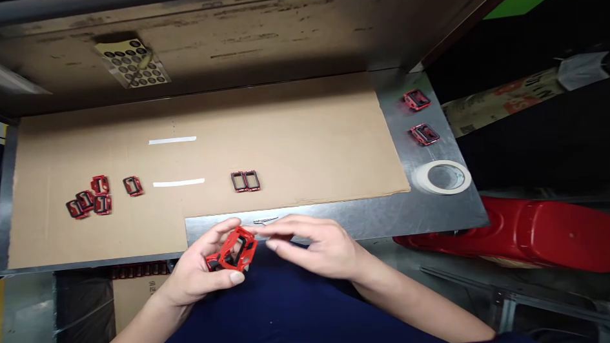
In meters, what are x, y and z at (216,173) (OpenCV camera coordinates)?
(-0.221, 0.003, 0.482)

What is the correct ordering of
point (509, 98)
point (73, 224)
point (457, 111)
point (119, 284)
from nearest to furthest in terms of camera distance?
point (73, 224), point (119, 284), point (509, 98), point (457, 111)

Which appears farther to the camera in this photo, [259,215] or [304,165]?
[304,165]

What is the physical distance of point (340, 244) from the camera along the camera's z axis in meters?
0.22

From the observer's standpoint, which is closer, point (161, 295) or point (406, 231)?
point (161, 295)

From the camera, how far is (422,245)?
131.9 cm

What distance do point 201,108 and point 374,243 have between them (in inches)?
55.19

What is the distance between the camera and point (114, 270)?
1.952ft

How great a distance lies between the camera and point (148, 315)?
17.3cm

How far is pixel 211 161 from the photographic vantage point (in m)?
0.49

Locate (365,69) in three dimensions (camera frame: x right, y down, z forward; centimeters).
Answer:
(14.1, -35.2, 65.0)

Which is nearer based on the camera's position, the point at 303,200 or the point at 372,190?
the point at 303,200

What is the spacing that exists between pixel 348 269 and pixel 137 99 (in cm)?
68.1

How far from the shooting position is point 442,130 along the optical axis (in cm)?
65.0

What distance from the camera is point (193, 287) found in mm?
166

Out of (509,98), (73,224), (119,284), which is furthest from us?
(509,98)

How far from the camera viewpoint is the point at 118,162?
1.406 ft

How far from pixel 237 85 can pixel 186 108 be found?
0.16m

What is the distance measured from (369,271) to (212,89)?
0.62 meters

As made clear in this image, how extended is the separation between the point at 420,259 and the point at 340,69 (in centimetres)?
142.4

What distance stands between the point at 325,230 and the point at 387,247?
1385 mm

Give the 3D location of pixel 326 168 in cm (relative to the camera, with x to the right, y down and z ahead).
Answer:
(4.5, -0.7, 54.9)

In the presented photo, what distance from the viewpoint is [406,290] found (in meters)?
0.26
